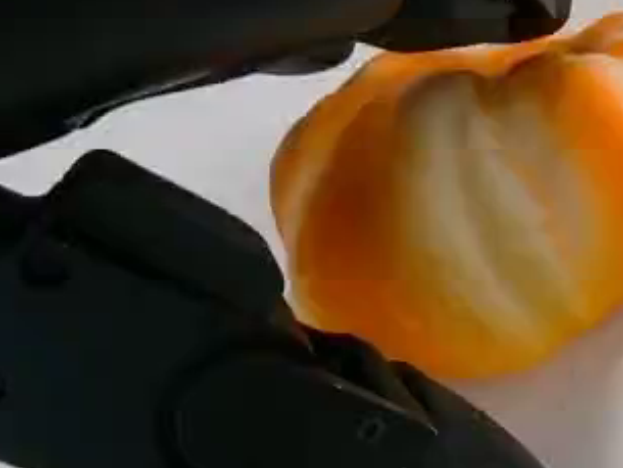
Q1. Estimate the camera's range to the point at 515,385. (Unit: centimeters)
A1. 16.8 centimeters.

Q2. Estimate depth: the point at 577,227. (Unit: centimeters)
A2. 14.4 centimeters.

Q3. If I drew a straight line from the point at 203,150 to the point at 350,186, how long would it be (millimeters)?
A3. 172 millimeters.

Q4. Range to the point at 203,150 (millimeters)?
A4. 316 millimeters.

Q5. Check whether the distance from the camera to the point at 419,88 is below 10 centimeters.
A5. No.

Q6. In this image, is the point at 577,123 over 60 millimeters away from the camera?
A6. Yes.

